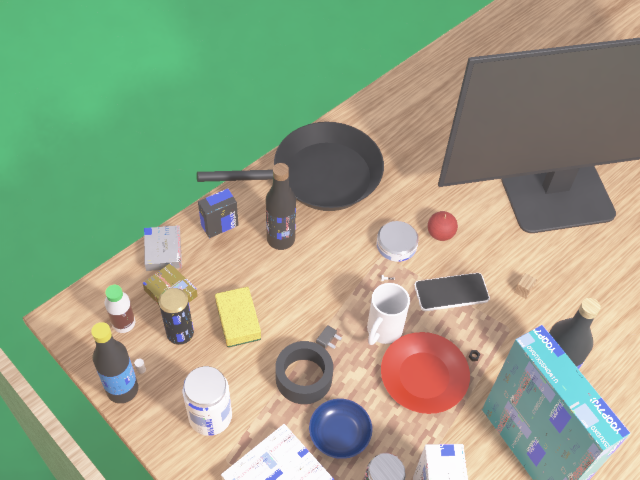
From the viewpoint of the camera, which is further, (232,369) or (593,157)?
(593,157)

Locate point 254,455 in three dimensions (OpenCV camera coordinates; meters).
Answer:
(-0.115, 0.378, 1.517)

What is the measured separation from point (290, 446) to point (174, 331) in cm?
30.7

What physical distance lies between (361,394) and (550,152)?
2.038ft

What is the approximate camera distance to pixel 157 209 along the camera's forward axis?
2.738m

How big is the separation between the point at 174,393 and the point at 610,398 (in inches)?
32.39

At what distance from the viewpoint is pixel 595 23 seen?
7.294 feet

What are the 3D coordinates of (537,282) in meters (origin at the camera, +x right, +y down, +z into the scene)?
(0.447, 0.087, 1.778)

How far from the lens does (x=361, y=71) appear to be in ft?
10.202

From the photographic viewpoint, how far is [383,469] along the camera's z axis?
1.408 metres

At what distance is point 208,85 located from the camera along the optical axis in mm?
3045

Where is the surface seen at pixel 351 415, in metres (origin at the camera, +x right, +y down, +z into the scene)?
(0.058, 0.324, 1.594)

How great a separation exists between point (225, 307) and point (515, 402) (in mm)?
574

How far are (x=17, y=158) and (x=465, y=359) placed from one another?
1802 mm

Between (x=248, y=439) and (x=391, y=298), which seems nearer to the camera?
(x=248, y=439)

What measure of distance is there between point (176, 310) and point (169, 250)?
0.749 ft

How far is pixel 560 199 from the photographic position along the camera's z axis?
6.193ft

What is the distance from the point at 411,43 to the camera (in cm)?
319.9

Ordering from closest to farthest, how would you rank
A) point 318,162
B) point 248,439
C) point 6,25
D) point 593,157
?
point 248,439
point 593,157
point 318,162
point 6,25

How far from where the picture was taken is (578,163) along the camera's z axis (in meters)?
1.803

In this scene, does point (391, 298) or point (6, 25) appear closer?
point (391, 298)

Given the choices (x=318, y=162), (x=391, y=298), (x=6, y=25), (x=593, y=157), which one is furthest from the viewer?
(x=6, y=25)

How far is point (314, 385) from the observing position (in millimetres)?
1580
